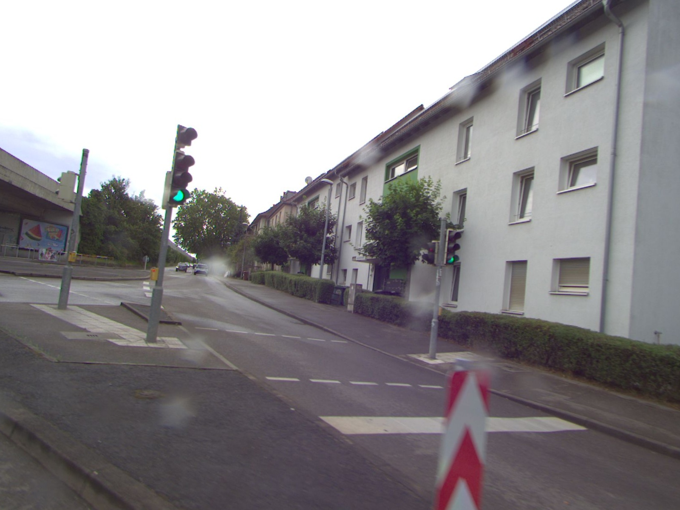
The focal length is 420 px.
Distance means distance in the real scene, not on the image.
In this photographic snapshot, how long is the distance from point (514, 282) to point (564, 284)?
1.86m

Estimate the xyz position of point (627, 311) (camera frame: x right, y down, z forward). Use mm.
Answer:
(6538, 1233, 9405)

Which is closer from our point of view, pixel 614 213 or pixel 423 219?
pixel 614 213

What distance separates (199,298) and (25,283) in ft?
18.2

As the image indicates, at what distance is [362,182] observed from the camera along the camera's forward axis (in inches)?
1032

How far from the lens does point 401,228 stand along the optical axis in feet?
50.4

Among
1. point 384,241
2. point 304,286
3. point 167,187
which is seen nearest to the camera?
point 167,187

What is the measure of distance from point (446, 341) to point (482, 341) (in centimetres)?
151

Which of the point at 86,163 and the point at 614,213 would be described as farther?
the point at 614,213

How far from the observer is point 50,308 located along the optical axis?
877cm

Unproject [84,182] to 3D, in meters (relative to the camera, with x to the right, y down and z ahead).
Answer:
(-5.47, -1.49, 9.09)

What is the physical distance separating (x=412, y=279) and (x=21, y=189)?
27620mm

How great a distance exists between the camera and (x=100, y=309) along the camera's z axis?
963 cm

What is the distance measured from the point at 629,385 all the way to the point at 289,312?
35.2 feet

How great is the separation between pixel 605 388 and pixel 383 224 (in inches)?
360

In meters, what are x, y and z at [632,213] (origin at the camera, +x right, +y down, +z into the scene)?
(6.75, -0.91, 9.61)

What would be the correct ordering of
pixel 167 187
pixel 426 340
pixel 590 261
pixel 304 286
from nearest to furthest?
pixel 167 187
pixel 590 261
pixel 426 340
pixel 304 286

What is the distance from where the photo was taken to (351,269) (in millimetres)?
25965

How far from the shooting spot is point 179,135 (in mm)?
6824

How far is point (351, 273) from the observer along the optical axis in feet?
85.2

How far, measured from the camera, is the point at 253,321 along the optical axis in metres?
12.2

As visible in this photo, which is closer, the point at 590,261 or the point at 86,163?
the point at 86,163

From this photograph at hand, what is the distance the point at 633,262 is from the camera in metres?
9.46
